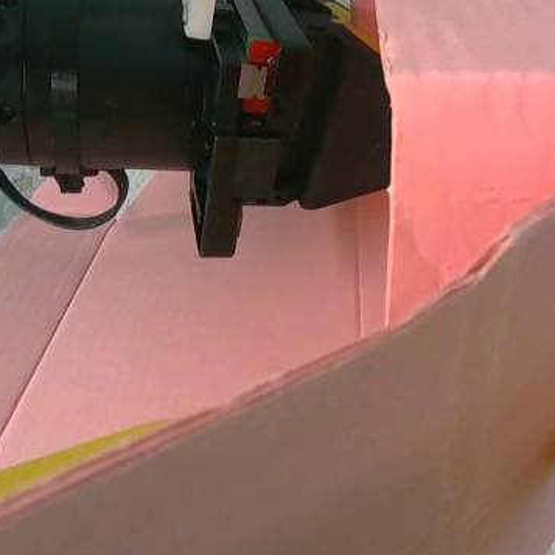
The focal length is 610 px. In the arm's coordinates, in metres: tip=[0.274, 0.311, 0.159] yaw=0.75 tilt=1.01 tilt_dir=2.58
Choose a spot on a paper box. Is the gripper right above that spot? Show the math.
Paper box: pixel (369, 380)
Where the gripper would land: (530, 499)
Error right in the image ≈ 0.016 m (measured parallel to the ground, though from here the point appears left of the landing spot)
Error up in the image ≈ -0.001 m
Image right, in the arm's axes = (cos(yaw), sin(yaw)) = (cos(0.75), sin(0.75)) = (0.732, 0.682)
Image up, in the arm's axes = (-sin(yaw), cos(yaw)) = (-0.682, 0.732)
Move = error right * image right + error up * image up = 0.016 * (0.732, 0.682) + (-0.001) * (-0.682, 0.732) = (0.012, 0.010) m
New position = tip + move = (0.274, 0.311) + (0.012, 0.010) = (0.286, 0.321) m
Length of the move = sqrt(0.012^2 + 0.010^2) = 0.016 m
Lined up (within 0.02 m)? 0.016 < 0.02, so yes
